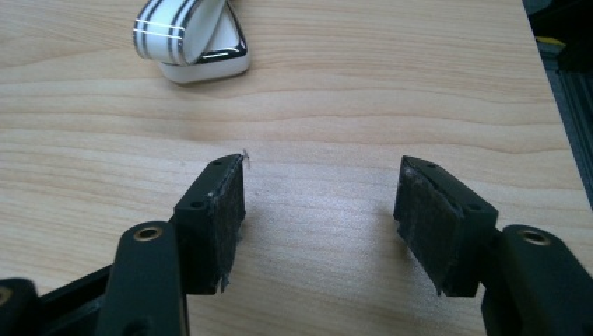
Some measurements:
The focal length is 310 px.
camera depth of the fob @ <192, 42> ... 11.5 centimeters
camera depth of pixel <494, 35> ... 16.4 centimeters
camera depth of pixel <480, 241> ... 6.6 centimeters
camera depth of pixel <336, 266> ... 10.3 centimeters
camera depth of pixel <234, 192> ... 8.5 centimeters
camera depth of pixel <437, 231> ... 7.3 centimeters
